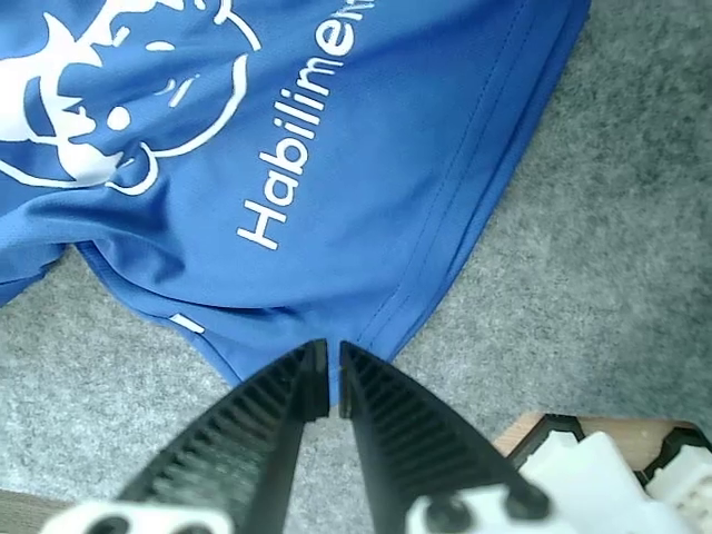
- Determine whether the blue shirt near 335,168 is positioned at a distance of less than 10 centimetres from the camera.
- no
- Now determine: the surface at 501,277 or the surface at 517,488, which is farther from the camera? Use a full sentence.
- As for the surface at 501,277 and the surface at 517,488, the farther away is the surface at 501,277.
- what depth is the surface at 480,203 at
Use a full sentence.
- From the viewpoint of this photo, the surface at 480,203 is 20.7 centimetres away.
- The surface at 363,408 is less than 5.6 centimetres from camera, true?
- no
